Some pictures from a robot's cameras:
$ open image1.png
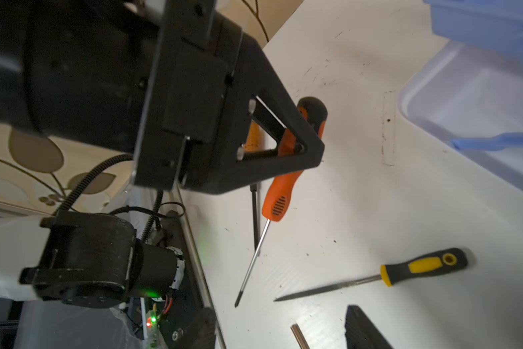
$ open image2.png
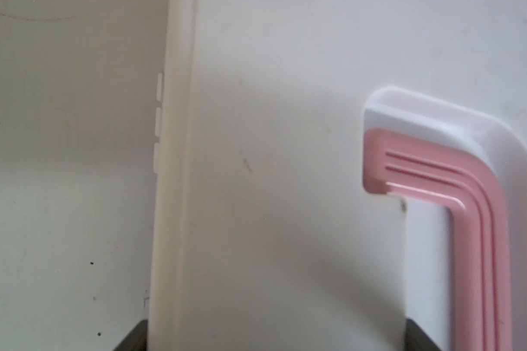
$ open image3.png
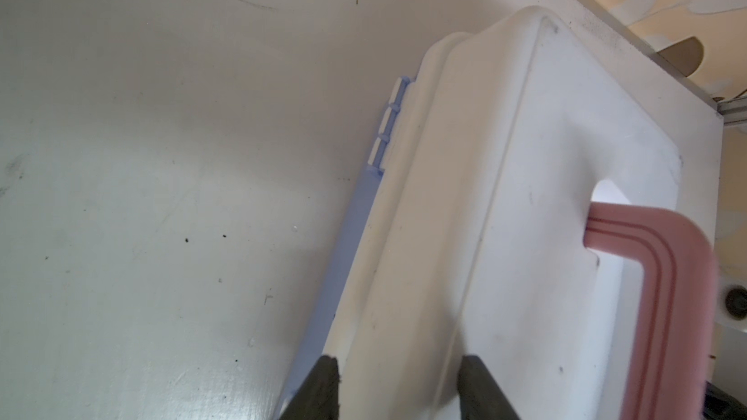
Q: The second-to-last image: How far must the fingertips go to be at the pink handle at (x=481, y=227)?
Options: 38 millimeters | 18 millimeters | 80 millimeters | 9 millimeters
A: 80 millimeters
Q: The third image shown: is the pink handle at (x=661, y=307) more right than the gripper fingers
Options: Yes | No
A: Yes
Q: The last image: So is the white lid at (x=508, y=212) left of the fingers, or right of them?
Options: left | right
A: right
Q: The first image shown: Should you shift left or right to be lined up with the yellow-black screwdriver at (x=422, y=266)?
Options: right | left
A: right
